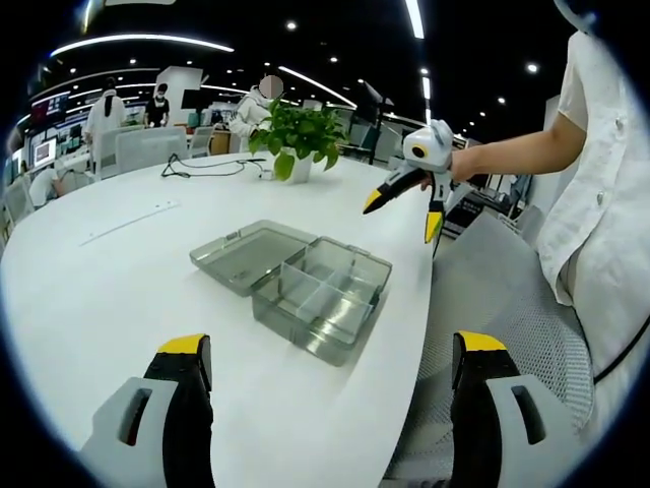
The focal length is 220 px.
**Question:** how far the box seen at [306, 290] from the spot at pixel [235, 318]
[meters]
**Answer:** 0.088 m.

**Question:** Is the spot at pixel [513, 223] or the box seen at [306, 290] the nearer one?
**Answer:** The box seen at [306, 290].

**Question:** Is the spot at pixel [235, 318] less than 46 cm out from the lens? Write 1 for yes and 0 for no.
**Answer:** 1

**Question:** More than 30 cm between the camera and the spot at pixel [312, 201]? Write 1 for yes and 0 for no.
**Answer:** 1

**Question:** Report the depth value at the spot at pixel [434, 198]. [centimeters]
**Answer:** 31.1 cm.

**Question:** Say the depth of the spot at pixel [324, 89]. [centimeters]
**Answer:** 452.4 cm.

